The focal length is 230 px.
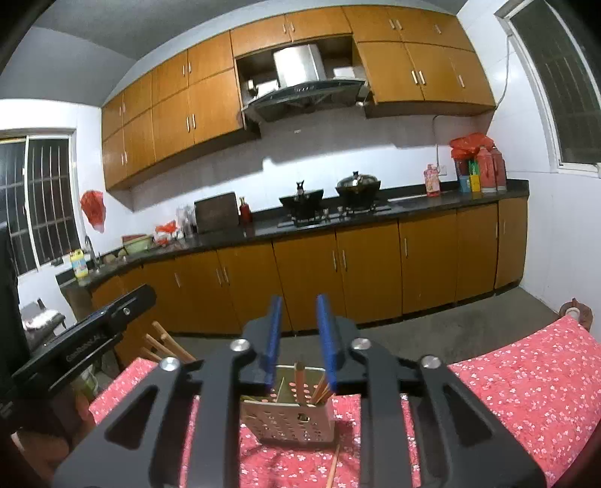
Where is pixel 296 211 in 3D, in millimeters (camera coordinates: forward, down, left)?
(1528, -224, 25)

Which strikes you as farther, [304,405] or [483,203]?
[483,203]

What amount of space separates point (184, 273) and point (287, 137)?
4.324 feet

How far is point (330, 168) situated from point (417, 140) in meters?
0.794

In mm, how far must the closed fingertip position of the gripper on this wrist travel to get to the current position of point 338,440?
298

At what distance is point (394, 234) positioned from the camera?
1271mm

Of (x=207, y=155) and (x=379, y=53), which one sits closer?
(x=379, y=53)

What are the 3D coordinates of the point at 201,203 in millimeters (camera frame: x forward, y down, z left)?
(1907, -367, 873)

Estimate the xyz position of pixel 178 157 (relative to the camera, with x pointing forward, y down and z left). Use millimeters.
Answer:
(1627, -724, 1005)

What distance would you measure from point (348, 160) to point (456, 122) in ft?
3.678

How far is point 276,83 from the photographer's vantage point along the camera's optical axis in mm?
1616

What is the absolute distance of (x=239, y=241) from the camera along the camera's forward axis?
54.55 inches

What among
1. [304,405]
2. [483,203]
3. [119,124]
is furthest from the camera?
[119,124]

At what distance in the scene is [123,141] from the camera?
4.983 feet

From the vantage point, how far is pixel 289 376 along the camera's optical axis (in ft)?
0.893

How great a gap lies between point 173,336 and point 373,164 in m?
2.243

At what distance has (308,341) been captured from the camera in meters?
1.468

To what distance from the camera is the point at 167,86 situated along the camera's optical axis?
1352 mm

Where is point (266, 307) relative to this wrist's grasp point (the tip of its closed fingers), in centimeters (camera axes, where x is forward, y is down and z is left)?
(135.8, 38.1, 22.1)

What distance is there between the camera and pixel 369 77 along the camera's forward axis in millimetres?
1217

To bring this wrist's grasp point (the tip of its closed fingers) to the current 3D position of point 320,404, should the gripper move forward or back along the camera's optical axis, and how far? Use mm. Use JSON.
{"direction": "forward", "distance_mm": 77}

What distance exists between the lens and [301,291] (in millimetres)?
1424

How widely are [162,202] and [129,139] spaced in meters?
0.755

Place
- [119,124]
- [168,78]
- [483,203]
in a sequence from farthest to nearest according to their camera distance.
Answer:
[119,124] → [168,78] → [483,203]

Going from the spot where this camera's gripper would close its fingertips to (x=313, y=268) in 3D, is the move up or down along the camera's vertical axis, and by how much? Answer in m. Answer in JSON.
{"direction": "down", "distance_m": 0.106}

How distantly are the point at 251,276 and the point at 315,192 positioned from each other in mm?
679

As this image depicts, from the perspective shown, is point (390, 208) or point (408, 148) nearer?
point (390, 208)
